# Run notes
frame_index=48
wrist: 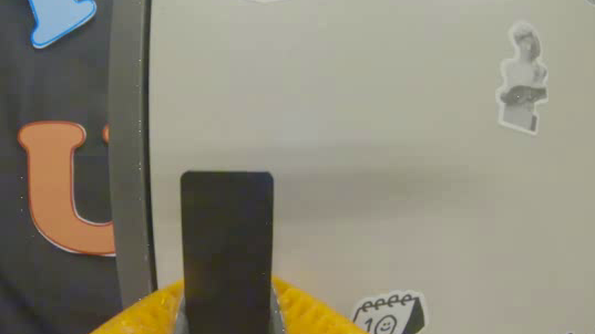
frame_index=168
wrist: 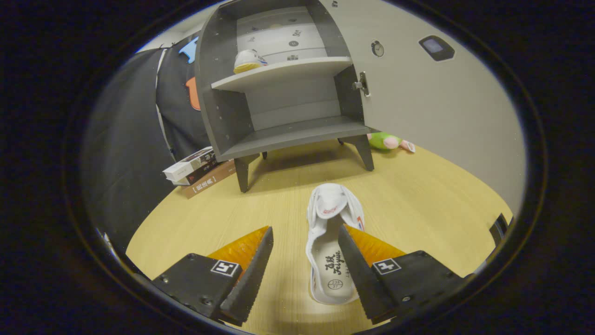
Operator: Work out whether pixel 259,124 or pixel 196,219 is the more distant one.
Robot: pixel 259,124
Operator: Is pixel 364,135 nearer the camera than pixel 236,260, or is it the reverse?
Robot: pixel 236,260
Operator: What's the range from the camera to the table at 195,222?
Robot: 11.1in
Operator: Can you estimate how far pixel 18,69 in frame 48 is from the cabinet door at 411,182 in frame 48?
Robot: 34.9in
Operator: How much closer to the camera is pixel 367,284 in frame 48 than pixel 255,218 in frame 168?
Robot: 4.6in
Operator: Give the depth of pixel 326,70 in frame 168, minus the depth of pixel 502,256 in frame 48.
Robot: 5.6in
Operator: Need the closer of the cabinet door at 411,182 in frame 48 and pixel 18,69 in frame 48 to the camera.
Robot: the cabinet door at 411,182 in frame 48
